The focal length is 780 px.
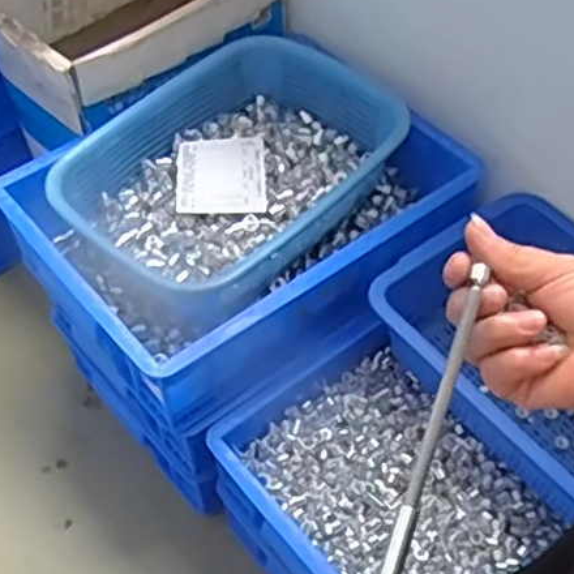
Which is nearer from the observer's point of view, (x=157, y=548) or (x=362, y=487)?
(x=362, y=487)

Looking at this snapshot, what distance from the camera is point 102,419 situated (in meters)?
0.972

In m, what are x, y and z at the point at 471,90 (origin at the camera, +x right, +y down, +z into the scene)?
(0.182, -0.192, 0.804)

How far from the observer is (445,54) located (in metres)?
0.800

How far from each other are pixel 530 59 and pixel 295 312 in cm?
31.1

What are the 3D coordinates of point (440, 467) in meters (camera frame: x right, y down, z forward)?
(0.142, 0.168, 0.717)

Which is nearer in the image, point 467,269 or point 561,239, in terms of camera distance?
point 467,269

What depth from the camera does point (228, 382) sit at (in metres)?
0.743

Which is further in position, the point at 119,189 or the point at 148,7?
the point at 148,7

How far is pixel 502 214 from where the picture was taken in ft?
2.599

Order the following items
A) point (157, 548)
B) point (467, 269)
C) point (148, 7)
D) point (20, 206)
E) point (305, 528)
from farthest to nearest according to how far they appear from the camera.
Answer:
point (148, 7)
point (157, 548)
point (20, 206)
point (305, 528)
point (467, 269)

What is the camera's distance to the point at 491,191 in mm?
849

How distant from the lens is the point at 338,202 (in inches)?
32.60

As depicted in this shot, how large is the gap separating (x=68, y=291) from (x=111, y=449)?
12.07 inches

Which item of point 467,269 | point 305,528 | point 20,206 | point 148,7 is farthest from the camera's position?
point 148,7

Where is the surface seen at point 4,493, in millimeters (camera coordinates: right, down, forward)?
(-337, 246, 902)

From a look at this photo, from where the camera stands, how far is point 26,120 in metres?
0.949

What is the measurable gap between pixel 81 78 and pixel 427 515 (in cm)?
54.3

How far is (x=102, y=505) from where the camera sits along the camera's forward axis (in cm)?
89.4

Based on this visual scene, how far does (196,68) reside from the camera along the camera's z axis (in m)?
0.879

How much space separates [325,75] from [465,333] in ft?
1.732

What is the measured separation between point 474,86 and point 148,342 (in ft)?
1.332

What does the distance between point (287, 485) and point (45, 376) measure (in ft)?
1.421
